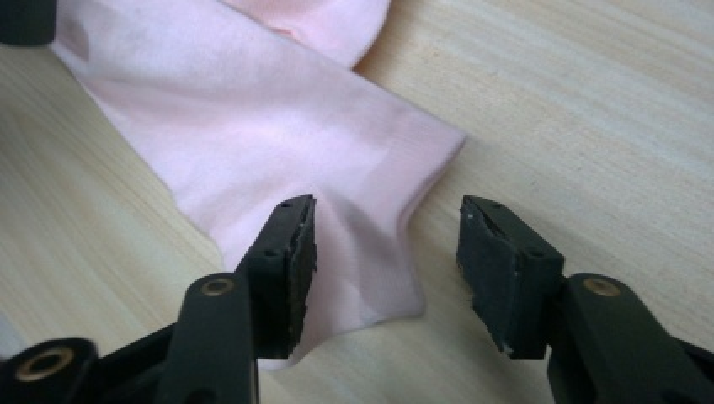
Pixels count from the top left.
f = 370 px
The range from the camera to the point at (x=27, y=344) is 15.2 cm.
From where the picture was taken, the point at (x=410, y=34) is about 12.9 cm away.
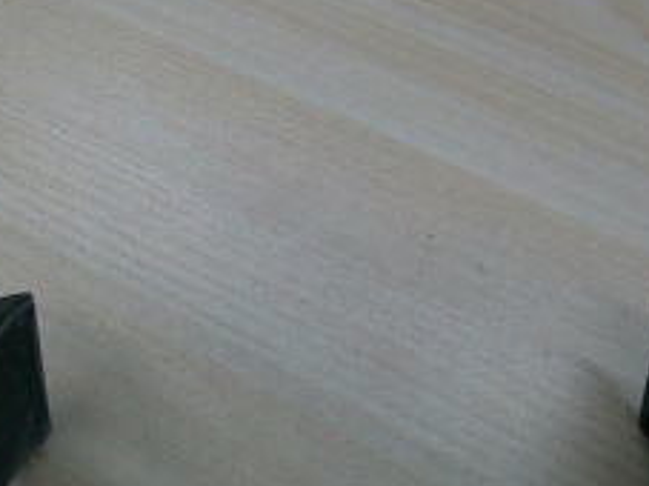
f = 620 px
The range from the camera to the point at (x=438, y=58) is 13.7 cm.
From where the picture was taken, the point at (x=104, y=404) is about 9.7 cm away.
